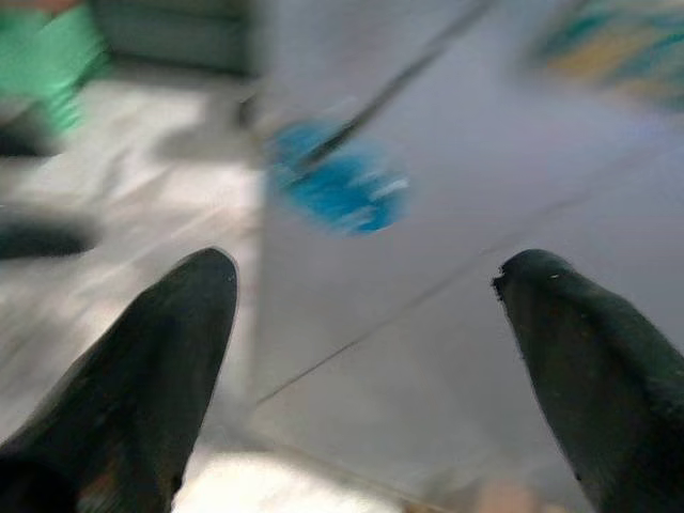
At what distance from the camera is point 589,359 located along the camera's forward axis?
68 mm

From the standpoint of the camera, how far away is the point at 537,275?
8.8 cm

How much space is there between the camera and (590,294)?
0.08m

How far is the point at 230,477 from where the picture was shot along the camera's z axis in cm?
75.6

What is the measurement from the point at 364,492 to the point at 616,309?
2.694 ft

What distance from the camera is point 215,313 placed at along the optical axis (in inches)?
3.40

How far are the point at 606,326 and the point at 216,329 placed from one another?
7.0 cm

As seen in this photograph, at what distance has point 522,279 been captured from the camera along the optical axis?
9.1 centimetres

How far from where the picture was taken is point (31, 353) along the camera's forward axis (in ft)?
2.68

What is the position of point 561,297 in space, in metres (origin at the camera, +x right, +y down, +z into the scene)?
(0.040, 0.008, 0.078)

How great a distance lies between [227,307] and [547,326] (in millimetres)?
66

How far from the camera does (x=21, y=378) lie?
79.6 centimetres

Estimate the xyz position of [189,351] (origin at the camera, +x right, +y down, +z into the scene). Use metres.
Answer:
(-0.026, 0.017, 0.074)

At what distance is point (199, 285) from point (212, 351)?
0.01m

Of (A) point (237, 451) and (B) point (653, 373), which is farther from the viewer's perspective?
(A) point (237, 451)

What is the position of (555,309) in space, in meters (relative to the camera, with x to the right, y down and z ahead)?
(0.039, 0.010, 0.079)

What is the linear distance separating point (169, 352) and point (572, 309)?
0.07 metres

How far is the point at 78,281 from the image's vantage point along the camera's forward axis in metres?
0.89
